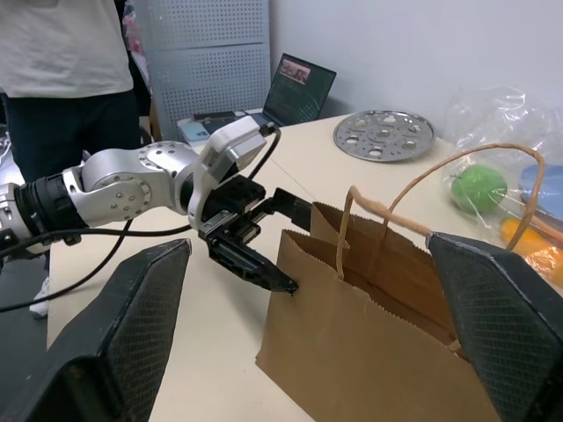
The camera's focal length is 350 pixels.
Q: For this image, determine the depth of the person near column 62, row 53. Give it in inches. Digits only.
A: 32.1
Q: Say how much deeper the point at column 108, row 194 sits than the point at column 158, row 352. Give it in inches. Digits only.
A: 8.2
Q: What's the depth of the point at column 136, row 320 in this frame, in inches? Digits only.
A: 2.6
